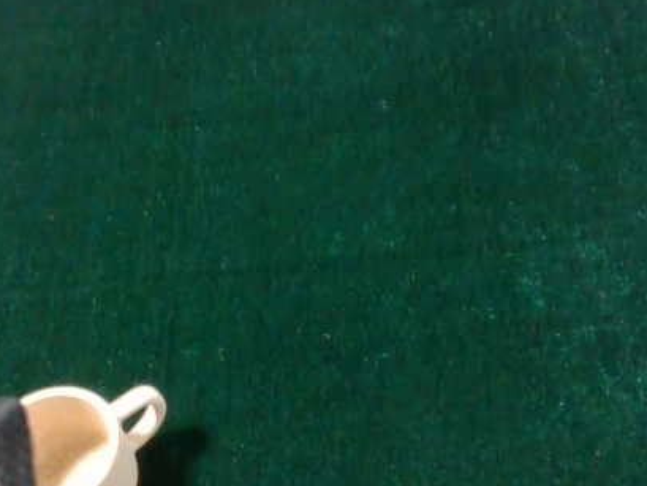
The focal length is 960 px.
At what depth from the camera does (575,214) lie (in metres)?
0.481

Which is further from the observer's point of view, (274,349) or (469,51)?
(469,51)

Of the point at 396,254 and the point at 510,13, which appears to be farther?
the point at 510,13

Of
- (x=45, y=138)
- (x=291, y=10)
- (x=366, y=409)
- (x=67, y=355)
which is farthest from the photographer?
(x=291, y=10)

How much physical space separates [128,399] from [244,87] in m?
0.222

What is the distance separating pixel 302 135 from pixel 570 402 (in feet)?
0.681

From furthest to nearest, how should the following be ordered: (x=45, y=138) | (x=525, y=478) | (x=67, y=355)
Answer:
1. (x=45, y=138)
2. (x=67, y=355)
3. (x=525, y=478)

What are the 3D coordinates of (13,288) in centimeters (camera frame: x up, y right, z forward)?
(-2.2, -15.3, 48.3)

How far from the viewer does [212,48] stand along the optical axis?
58.1 centimetres

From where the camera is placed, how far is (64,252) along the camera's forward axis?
0.494m

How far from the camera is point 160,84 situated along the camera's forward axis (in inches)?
22.25

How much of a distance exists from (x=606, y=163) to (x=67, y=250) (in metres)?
0.281

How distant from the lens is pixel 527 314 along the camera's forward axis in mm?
447

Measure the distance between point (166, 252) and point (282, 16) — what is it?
0.615 feet

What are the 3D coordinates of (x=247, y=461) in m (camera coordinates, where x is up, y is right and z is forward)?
(-0.092, -0.032, 0.414)

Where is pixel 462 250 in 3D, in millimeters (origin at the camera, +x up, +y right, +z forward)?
(-4, 69, 473)

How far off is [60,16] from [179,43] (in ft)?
0.277

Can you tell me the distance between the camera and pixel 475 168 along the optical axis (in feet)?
1.658

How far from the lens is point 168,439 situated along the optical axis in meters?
0.425

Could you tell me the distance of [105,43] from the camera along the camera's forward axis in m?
0.593

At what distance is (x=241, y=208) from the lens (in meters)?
0.502

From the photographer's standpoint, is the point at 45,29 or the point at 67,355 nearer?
the point at 67,355

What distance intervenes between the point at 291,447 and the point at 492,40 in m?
0.280
